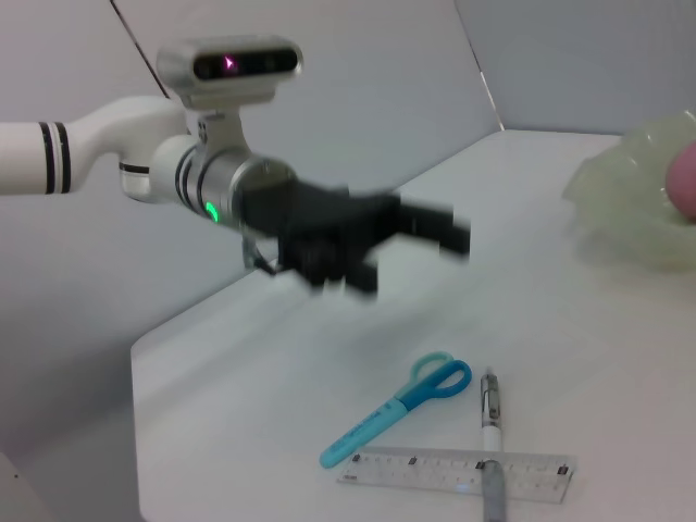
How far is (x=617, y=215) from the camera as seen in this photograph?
1.706ft

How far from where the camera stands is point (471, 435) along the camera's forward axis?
411mm

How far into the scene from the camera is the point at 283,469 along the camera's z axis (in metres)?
0.465

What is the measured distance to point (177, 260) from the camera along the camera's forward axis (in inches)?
33.87

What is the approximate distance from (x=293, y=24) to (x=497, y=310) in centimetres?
50.6

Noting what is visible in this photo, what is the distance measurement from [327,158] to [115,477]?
0.516m

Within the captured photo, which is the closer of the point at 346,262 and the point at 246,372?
the point at 346,262

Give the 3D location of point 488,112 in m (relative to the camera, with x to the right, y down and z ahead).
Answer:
(0.195, -0.219, 0.966)

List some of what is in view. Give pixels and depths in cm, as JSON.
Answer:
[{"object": "scissors", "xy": [402, 408], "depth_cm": 45.7}]

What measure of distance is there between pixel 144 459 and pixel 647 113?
23.35 inches

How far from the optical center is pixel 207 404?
0.606 m

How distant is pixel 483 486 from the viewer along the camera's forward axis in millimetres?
357

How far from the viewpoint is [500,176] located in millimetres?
796

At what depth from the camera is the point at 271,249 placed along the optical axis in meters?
0.908

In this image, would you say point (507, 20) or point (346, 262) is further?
point (507, 20)

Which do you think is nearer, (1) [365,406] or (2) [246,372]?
(1) [365,406]

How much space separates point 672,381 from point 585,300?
11.5 centimetres

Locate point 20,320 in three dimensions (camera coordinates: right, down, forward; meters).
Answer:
(-0.404, 0.070, 0.802)
